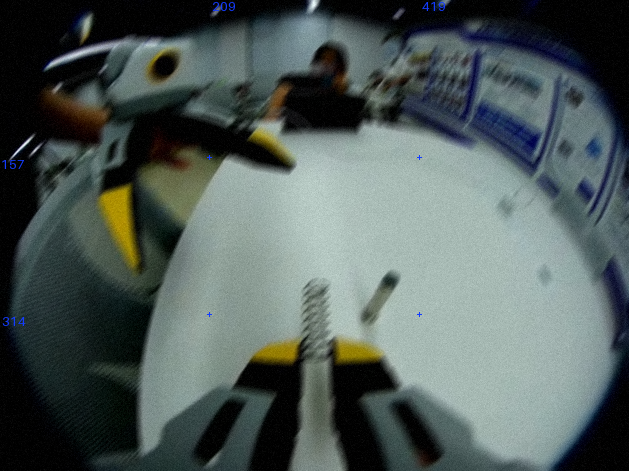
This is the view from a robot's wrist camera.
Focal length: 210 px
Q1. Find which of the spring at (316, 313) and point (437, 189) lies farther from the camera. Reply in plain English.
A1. It would be point (437, 189).

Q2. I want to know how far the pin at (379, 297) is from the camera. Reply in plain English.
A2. The pin at (379, 297) sits about 14.0 centimeters away.

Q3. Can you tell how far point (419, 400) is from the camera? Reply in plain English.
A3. I'd say 4.5 centimeters.

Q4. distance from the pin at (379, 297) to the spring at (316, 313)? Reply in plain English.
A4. It's about 5.9 centimeters.

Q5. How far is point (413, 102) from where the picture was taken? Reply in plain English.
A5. Depth: 295.5 centimeters.

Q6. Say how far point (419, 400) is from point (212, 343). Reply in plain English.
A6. Around 15.8 centimeters.

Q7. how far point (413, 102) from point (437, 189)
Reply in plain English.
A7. It comes to 399.6 centimeters.

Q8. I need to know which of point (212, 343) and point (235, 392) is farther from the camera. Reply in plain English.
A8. Point (212, 343) sits farther back.

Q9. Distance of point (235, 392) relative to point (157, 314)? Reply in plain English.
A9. Around 16.8 centimeters.

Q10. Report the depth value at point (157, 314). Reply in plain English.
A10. Approximately 15.1 centimeters.

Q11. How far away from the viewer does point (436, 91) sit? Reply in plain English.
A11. Around 222.0 centimeters.

